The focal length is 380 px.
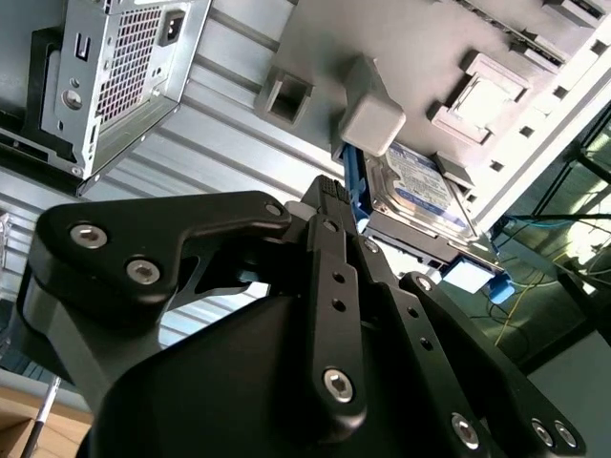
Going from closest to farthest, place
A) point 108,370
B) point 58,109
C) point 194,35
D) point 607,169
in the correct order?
point 108,370 < point 58,109 < point 194,35 < point 607,169

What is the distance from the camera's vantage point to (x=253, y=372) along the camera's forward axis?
0.068m

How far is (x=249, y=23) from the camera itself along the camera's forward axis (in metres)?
0.311

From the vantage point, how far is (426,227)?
0.767 feet

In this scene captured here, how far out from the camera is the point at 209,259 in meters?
0.102

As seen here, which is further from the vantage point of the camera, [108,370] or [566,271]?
[566,271]

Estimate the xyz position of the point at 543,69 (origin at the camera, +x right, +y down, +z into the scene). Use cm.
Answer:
(19.6, -12.9, 30.5)

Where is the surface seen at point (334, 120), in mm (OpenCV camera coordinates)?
(28, -98, 347)

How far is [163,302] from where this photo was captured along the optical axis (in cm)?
7.1

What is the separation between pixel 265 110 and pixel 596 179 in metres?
1.379

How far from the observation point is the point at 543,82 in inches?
12.39

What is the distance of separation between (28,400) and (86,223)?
42.57 inches

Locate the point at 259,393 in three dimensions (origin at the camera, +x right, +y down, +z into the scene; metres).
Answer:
(-0.008, 0.029, 0.065)

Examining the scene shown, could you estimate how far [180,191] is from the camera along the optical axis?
405mm

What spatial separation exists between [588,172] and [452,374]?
58.37 inches

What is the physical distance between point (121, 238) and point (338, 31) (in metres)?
0.289

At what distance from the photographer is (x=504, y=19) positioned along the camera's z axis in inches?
11.54

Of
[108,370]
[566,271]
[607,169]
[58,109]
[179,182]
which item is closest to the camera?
[108,370]

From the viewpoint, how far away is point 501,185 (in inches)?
14.94

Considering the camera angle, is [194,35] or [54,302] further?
[194,35]

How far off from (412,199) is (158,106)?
22.1 centimetres

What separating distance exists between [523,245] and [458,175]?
1207 mm
